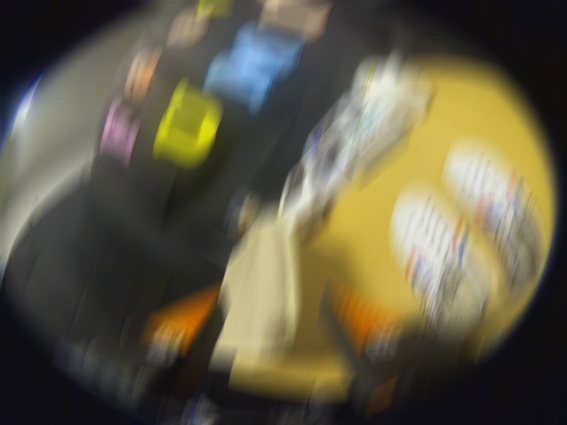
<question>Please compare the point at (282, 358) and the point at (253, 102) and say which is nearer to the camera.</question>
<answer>point at (282, 358)</answer>
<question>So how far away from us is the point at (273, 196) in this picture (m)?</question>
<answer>0.967</answer>
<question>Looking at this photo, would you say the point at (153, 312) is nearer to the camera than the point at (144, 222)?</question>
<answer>yes</answer>
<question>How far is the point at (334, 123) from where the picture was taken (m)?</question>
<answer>0.515</answer>
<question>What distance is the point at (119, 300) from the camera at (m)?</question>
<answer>0.546</answer>
